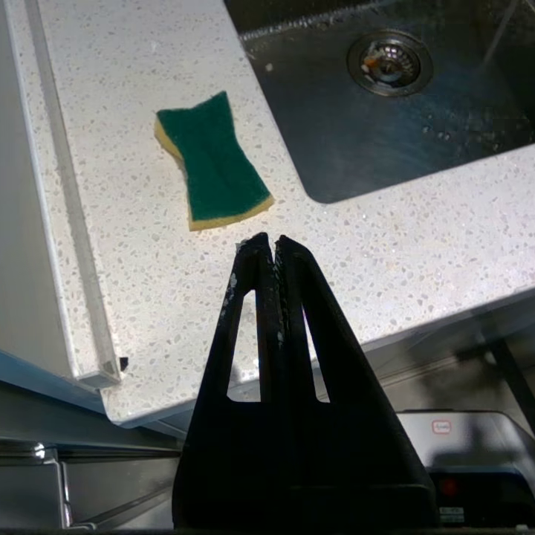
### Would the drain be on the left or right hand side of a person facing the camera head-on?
left

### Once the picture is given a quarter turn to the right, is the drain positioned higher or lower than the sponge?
lower

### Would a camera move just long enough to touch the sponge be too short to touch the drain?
yes

